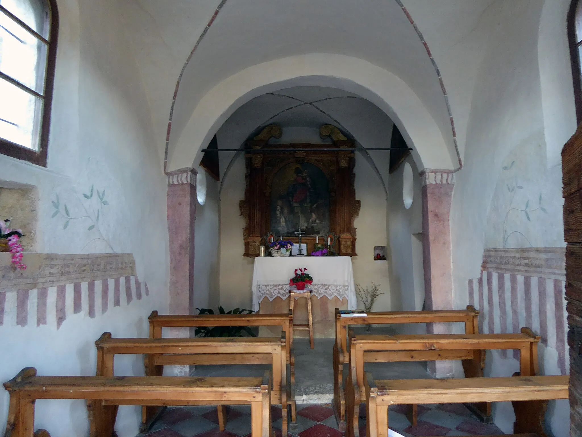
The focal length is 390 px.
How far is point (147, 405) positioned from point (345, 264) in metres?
4.28

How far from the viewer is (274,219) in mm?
8156

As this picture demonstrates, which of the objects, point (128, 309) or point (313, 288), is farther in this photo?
point (313, 288)

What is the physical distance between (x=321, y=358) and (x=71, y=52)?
14.9 ft

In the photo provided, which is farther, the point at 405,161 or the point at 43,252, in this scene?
the point at 405,161

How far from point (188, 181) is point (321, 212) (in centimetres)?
396

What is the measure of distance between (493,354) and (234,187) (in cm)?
595

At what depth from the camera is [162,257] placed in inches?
175

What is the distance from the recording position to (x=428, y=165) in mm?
4684

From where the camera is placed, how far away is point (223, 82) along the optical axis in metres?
4.97

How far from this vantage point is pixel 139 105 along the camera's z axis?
13.2ft

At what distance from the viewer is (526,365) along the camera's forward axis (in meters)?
2.90

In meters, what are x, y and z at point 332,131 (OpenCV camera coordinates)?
(0.85, -1.78, 7.96)

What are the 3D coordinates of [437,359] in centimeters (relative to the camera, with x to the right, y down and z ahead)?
(138, 132, 364)

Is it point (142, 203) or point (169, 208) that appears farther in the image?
point (169, 208)

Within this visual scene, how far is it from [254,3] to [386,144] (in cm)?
446

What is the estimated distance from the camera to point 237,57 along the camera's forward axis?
4688mm

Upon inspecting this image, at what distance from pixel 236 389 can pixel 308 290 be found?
4387 millimetres

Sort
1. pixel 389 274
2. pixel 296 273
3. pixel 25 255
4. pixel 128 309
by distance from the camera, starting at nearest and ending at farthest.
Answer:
1. pixel 25 255
2. pixel 128 309
3. pixel 296 273
4. pixel 389 274

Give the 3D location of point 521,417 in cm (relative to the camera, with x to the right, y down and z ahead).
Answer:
(179, 154, 301)

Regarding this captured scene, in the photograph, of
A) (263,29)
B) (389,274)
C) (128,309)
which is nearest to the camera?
(128,309)

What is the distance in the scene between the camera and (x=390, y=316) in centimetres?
379

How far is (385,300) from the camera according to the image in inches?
316
